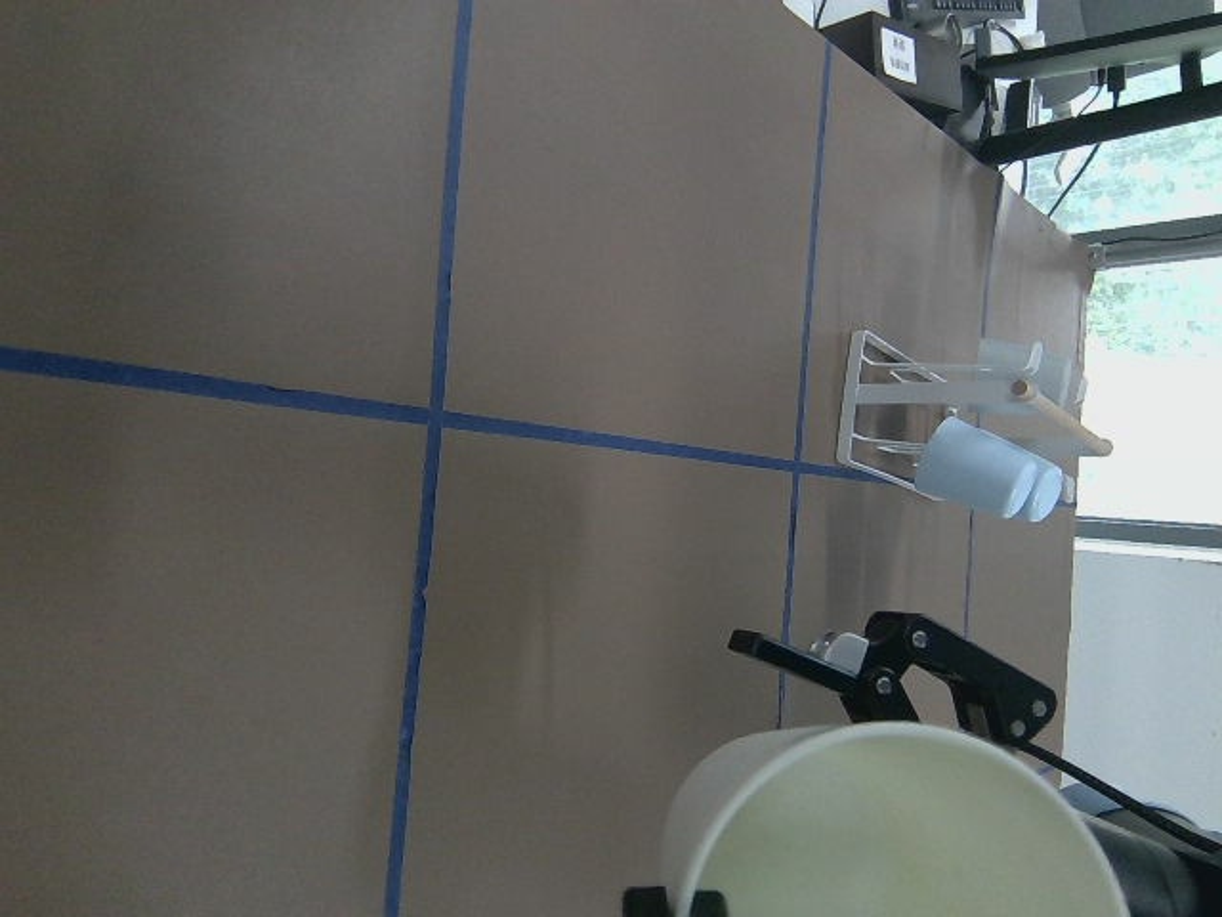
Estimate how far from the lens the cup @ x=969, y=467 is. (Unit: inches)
32.4 inches.

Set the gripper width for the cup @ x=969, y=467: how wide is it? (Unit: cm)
It's about 10.0 centimetres across.

